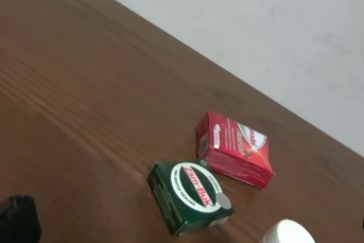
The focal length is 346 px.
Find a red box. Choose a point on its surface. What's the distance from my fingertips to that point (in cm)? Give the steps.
Where the fingertips would meet: at (191, 210), depth ≈ 9.5 cm
Red box: at (236, 150), depth ≈ 38.2 cm
Ahead = object depth - fingertip depth = 38.2 - 9.5 = 28.7 cm
Right of the fingertips ≈ 4.6 cm
Down from the fingertips ≈ 3.4 cm
Total distance = sqrt(ahead^2 + right^2 + down^2) = sqrt(28.7^2 + 4.6^2 + 3.4^2) = 29.3 cm
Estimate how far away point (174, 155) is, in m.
0.382
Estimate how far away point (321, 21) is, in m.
0.562
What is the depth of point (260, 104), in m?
0.593
